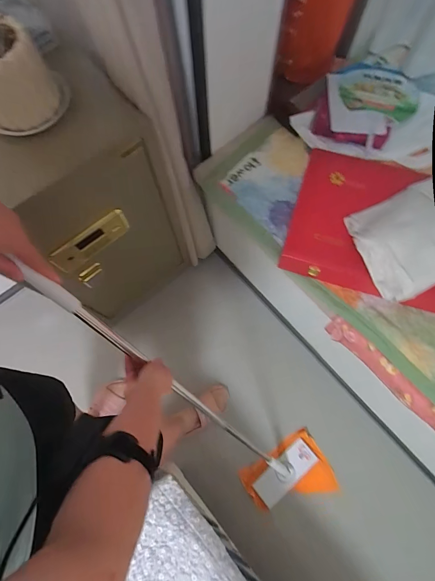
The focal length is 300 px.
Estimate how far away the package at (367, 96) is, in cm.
84.6
